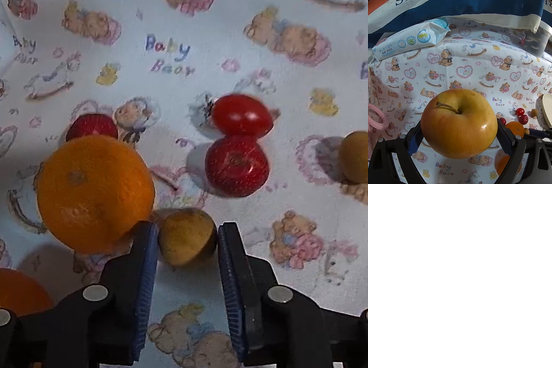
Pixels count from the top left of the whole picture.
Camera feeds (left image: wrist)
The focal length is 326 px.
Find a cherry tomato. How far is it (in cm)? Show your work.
Pixel: (242, 114)
Opposite edges: (210, 111), (273, 120)
Apparent span = sqrt((273 - 210)^2 + (120 - 111)^2) = 64 px
Physical span ≈ 2.9 cm
Depth = focal length * physical span / apparent span = 326 * 2.9 / 64 = 14.8 cm
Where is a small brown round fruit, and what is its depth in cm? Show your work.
Pixel: (187, 233)
Opposite edges: (181, 208), (192, 262)
Apparent span = sqrt((192 - 181)^2 + (262 - 208)^2) = 55 px
Physical span ≈ 2.1 cm
Depth = focal length * physical span / apparent span = 326 * 2.1 / 55 = 12.4 cm
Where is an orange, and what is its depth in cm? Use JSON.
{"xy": [96, 193], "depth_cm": 11.6}
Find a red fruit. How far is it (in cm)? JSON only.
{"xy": [236, 166], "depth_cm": 13.2}
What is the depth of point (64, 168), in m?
0.12
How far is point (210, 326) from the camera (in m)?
0.12
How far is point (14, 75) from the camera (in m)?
0.23
